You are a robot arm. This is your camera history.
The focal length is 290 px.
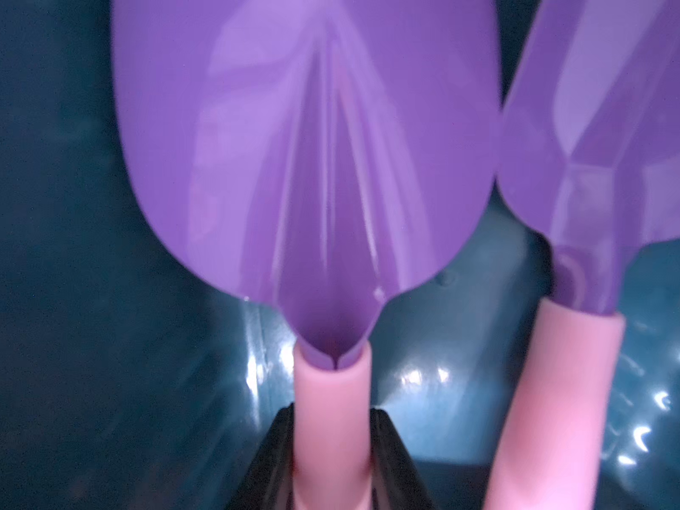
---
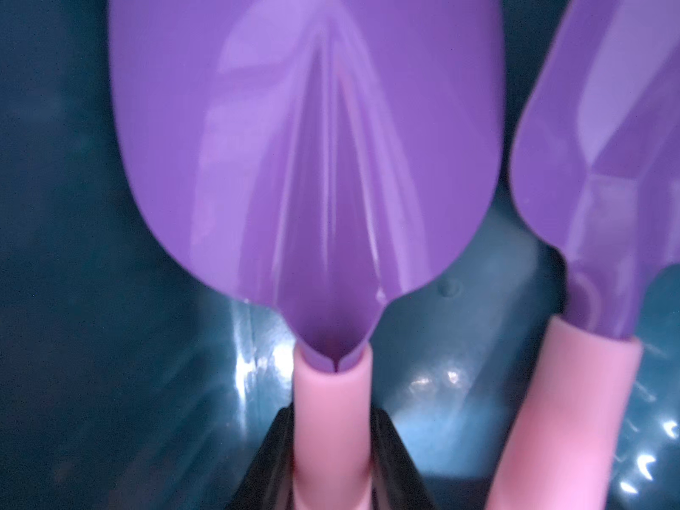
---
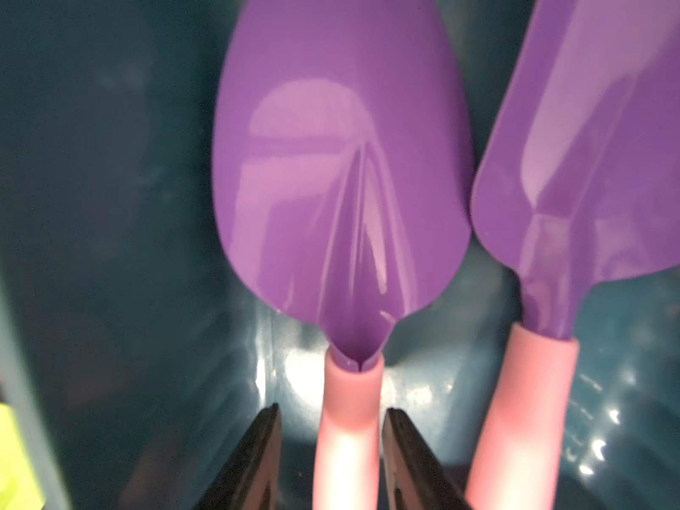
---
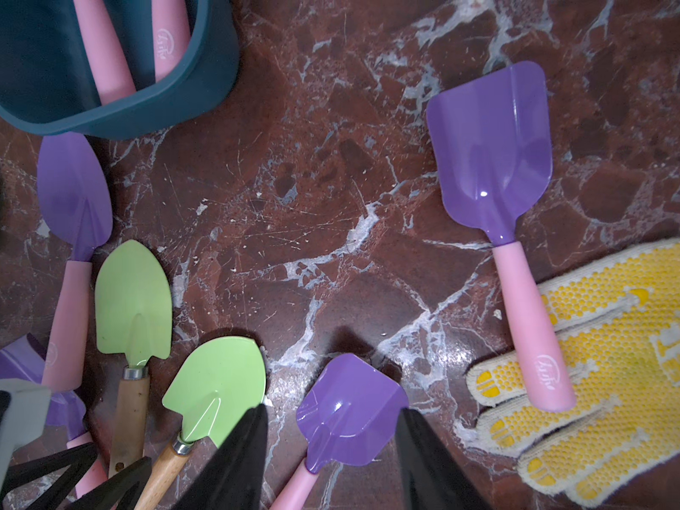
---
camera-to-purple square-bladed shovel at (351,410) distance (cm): 22.7
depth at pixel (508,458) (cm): 22.5
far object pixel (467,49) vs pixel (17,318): pixel (17,318)
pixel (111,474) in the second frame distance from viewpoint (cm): 5.8
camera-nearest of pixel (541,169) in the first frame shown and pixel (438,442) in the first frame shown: pixel (541,169) in the first frame shown
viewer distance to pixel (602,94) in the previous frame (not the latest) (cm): 6.5
